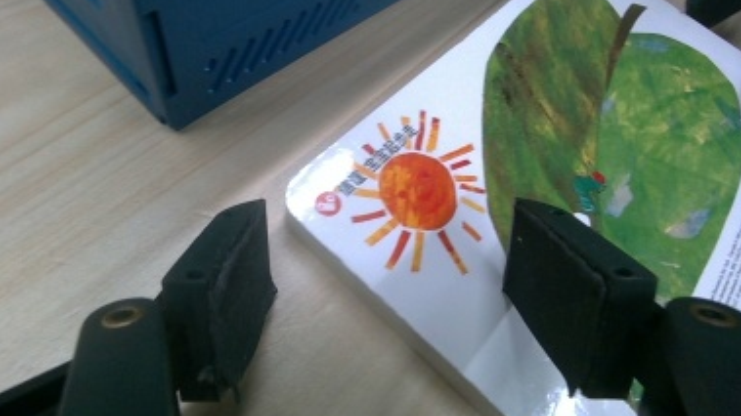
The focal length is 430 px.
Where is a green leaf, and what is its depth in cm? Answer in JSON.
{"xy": [616, 135], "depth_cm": 13.7}
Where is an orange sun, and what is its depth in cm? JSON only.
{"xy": [413, 192], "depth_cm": 11.6}
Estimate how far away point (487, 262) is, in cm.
10.2
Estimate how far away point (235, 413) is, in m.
0.09
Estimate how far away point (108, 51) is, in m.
0.12
